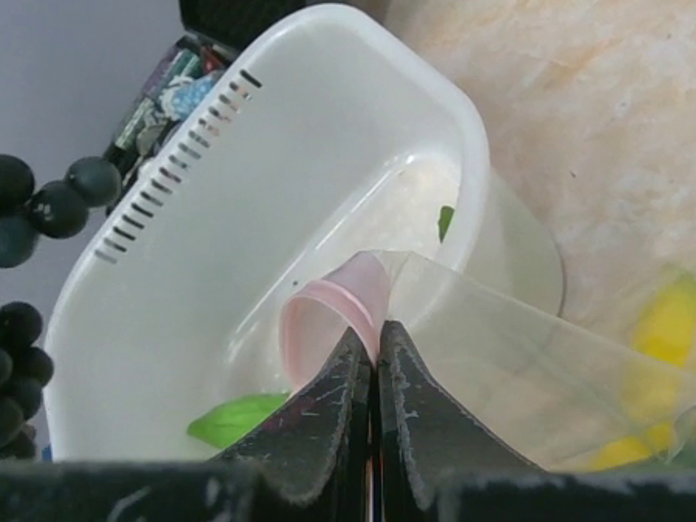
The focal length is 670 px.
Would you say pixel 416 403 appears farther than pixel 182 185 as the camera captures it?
No

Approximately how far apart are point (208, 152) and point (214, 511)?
1.621ft

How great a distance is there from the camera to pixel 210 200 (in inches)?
21.01

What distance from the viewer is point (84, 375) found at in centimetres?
51.1

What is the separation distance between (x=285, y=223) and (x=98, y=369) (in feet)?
0.599

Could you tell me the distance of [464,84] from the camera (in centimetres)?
53.8

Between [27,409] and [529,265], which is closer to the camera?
[27,409]

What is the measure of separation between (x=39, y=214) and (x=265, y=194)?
1.055 feet

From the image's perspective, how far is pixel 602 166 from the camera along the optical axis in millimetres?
421

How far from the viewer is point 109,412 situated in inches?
19.87

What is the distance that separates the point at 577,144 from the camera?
1.444ft

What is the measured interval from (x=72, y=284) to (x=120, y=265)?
3.8cm

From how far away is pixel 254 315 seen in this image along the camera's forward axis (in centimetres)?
59.2

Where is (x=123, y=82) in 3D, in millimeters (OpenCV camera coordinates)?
(-294, -235, 896)

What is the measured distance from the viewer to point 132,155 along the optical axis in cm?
78.5

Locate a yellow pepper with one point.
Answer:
(668, 329)

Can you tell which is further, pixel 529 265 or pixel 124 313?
pixel 124 313

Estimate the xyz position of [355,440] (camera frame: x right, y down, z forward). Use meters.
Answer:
(0.001, 0.025, 0.095)
